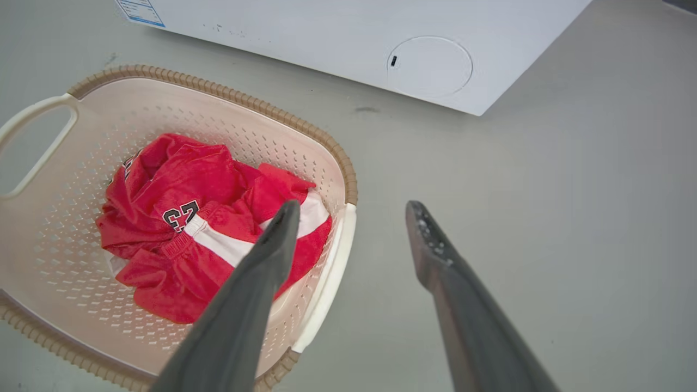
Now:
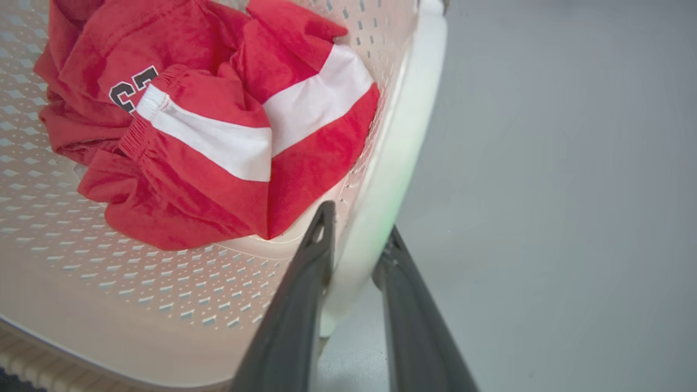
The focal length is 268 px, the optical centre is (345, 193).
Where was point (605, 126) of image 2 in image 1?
[510, 219]
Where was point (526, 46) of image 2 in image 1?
[438, 164]
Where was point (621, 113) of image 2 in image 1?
[519, 208]
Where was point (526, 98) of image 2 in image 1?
[444, 202]
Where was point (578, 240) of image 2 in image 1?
[510, 318]
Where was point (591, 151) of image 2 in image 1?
[503, 239]
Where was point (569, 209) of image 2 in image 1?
[497, 291]
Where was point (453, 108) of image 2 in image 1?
[388, 213]
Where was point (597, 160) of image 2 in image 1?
[510, 247]
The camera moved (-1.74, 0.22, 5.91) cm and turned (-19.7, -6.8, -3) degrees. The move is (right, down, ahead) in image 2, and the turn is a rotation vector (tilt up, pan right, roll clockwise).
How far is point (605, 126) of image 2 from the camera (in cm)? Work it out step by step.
Match in image 1: (510, 219)
Lens distortion: too large to triangulate
Estimated depth ≈ 33.0 cm
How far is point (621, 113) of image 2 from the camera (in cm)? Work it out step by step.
Match in image 1: (519, 208)
Lens distortion: too large to triangulate
Estimated depth ≈ 33.1 cm
